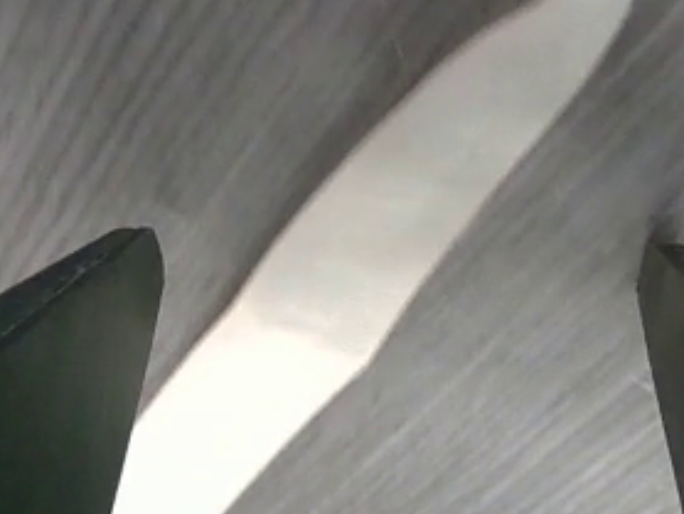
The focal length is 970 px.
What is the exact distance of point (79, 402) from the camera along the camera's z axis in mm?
125

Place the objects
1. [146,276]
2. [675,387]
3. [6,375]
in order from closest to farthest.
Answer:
1. [6,375]
2. [675,387]
3. [146,276]

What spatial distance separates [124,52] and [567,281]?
0.255ft

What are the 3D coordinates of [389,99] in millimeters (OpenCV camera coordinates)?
(7, -23, 141)

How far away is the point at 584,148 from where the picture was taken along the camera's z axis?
0.139m

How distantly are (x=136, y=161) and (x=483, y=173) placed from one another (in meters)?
0.056

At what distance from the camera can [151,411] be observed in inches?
7.51

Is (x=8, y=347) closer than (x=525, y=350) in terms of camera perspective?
Yes

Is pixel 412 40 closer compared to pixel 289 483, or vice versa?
pixel 412 40

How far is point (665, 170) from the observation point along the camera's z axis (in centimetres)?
13.9

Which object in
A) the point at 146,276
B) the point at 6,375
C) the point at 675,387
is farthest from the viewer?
the point at 146,276

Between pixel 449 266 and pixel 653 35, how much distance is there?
50 mm

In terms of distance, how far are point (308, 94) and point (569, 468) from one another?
0.283ft

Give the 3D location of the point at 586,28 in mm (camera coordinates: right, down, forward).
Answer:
(34, -31, 128)

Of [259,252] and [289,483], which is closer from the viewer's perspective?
[259,252]

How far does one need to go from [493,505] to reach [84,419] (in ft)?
0.300

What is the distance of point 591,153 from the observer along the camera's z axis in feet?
0.457

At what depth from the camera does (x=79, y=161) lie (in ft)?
0.520

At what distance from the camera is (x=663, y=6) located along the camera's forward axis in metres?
0.124

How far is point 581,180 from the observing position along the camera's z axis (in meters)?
0.142

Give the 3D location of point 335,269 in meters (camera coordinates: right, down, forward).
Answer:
(-0.001, 0.002, 0.162)

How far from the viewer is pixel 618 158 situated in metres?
0.139
